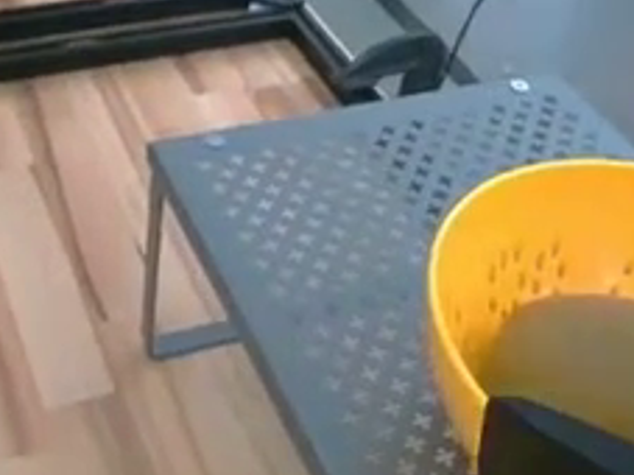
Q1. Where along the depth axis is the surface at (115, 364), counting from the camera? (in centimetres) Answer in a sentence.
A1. I'd estimate 51.3 cm.

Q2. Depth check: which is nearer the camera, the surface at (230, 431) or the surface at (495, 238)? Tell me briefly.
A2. Should be the surface at (495, 238).

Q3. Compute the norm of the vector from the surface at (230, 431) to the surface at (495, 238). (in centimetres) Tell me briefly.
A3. Just about 22.2 cm.

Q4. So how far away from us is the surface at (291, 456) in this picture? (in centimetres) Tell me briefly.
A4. Approximately 49.2 cm.

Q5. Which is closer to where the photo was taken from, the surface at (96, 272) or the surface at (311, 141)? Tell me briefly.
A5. Should be the surface at (311, 141).

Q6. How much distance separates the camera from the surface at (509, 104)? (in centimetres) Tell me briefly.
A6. 48.9 cm.

